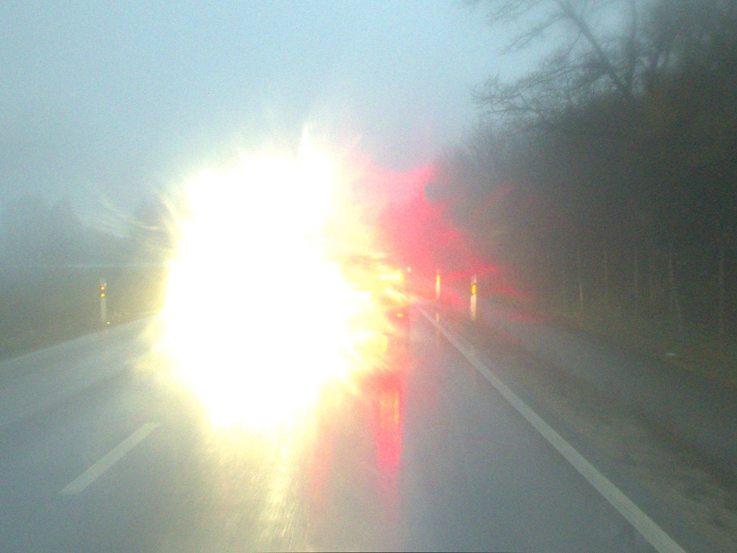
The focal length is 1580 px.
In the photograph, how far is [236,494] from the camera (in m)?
9.81

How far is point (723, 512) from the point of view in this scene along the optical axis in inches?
396

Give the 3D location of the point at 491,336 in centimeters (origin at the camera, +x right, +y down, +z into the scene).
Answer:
(286, 138, 3665)

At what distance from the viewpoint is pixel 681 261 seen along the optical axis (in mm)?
37469

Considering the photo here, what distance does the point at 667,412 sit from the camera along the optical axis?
14228mm

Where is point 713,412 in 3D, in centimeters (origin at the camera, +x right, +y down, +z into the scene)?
(293, 115, 1339)

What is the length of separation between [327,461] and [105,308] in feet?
47.5

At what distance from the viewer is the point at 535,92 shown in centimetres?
4041

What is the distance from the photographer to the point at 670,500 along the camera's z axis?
10.6 meters

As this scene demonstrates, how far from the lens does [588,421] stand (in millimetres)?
15249

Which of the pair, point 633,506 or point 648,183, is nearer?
point 633,506

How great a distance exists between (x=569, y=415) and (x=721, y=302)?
63.1 feet

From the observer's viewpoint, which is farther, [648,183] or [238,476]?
[648,183]

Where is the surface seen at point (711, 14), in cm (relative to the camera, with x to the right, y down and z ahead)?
(558, -423, 2563)

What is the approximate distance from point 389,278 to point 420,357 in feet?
4.17

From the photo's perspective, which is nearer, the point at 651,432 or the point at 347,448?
the point at 651,432

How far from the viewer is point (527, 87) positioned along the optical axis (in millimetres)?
40571

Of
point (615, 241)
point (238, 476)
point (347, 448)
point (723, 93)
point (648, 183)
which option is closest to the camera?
point (238, 476)

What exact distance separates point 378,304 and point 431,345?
1.01 m

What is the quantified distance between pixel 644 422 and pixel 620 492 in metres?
5.80

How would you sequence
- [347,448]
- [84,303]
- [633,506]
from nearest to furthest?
[633,506]
[347,448]
[84,303]

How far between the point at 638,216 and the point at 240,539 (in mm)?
38440

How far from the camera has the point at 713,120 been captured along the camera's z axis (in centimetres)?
2582
